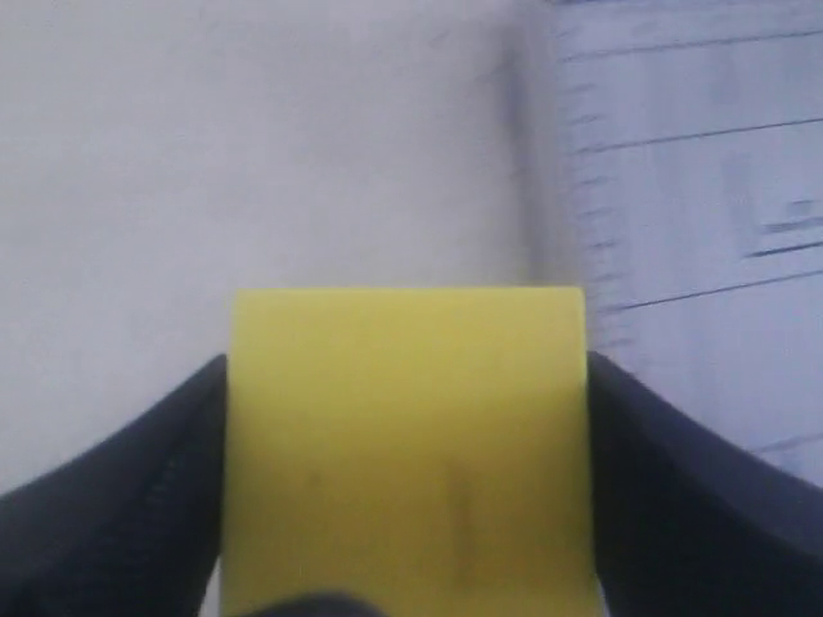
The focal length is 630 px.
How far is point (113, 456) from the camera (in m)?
0.08
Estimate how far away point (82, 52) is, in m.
0.23
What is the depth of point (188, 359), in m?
0.21
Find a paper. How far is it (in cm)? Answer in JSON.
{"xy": [406, 453], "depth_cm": 11.1}
